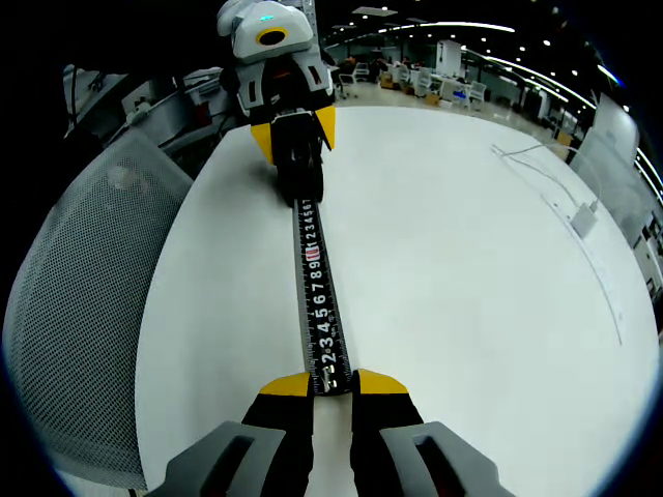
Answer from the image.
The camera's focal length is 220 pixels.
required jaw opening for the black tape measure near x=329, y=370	23mm.
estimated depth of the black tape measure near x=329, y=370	113mm.
